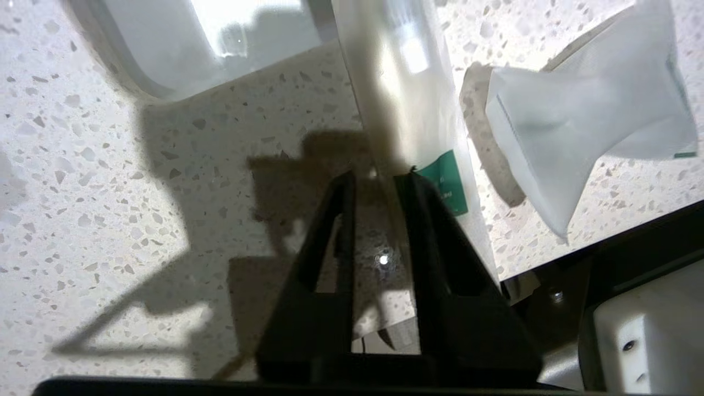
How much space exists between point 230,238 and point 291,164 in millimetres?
40

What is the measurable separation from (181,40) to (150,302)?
0.347 ft

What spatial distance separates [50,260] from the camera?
14.0 cm

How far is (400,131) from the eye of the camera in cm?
13.2

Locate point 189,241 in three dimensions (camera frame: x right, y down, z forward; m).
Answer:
(-0.065, 0.016, 0.145)

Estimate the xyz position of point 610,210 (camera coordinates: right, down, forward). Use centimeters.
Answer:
(12.4, 0.4, 16.9)

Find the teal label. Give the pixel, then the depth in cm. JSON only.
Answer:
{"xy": [448, 186], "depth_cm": 14.5}

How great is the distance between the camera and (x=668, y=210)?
174mm

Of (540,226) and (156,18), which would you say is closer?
(156,18)

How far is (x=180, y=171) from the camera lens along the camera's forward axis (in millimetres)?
135

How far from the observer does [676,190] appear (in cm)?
17.1

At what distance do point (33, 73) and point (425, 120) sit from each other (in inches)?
5.21

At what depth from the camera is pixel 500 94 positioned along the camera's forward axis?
0.119 metres

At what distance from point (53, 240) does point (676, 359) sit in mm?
329

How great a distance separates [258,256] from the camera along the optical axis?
0.152m

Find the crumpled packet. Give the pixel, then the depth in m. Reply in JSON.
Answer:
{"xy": [577, 126], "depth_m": 0.116}

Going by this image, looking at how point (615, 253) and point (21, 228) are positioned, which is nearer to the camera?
point (21, 228)

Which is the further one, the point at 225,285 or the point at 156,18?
the point at 225,285

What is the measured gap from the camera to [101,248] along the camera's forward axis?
14.1 cm
